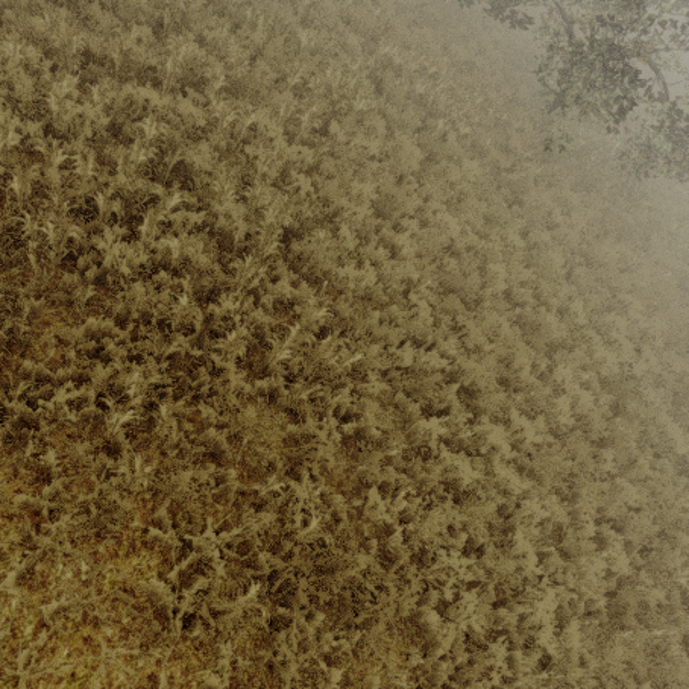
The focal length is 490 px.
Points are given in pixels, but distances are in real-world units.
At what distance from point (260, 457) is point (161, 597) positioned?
1.65 meters

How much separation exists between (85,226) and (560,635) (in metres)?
7.63

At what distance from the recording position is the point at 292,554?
195 inches

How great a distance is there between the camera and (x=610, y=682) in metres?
6.05

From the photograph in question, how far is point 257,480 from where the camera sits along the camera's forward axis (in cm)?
559

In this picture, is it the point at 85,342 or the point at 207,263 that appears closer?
the point at 85,342

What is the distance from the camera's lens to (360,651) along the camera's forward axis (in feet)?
17.3

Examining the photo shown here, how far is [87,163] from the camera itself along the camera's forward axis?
573 cm

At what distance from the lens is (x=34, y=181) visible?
571cm

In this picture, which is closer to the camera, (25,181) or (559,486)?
(25,181)

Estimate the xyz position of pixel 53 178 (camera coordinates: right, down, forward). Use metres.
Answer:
(-3.24, -1.87, 5.38)

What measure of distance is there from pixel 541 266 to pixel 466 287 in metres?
2.65

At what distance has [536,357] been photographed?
888 cm

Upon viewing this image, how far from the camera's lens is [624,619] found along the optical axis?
6841 millimetres

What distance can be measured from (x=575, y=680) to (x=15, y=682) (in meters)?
5.95

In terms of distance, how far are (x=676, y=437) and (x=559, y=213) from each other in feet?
19.4

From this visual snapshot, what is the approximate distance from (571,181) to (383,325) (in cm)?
1021

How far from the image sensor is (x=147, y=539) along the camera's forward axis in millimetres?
4737

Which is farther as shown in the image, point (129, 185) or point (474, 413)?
point (474, 413)

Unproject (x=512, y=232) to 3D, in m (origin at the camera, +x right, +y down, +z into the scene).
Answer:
(3.70, -2.49, 10.49)

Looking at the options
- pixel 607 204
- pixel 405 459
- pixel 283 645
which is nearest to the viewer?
pixel 283 645

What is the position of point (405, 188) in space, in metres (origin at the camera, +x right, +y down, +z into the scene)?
(1.24, -3.16, 9.56)

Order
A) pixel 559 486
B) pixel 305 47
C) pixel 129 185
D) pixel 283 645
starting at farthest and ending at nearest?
pixel 305 47
pixel 559 486
pixel 129 185
pixel 283 645
